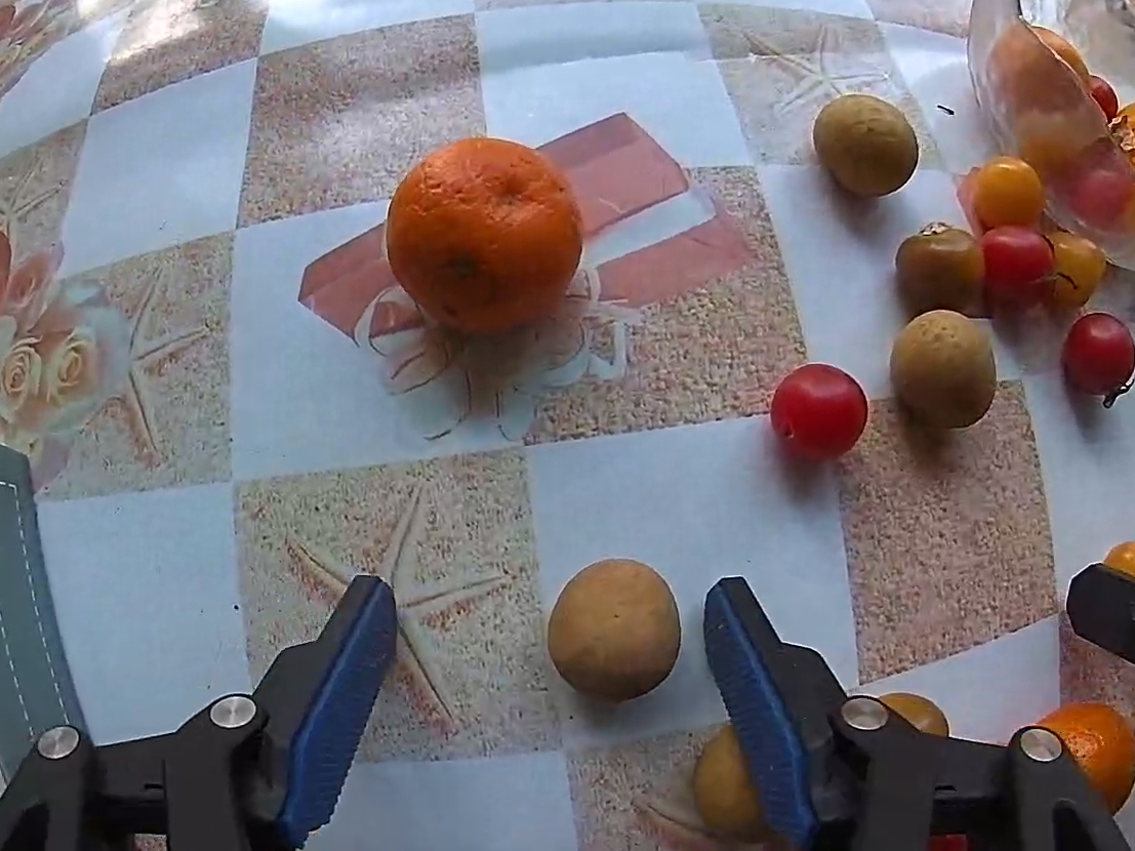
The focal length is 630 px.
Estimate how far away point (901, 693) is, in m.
0.11
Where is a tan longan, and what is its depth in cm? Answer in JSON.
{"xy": [614, 626], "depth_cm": 10.2}
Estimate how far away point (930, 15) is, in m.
0.16
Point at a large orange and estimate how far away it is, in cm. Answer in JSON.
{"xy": [483, 233], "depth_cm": 10.6}
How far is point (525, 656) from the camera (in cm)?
12.0
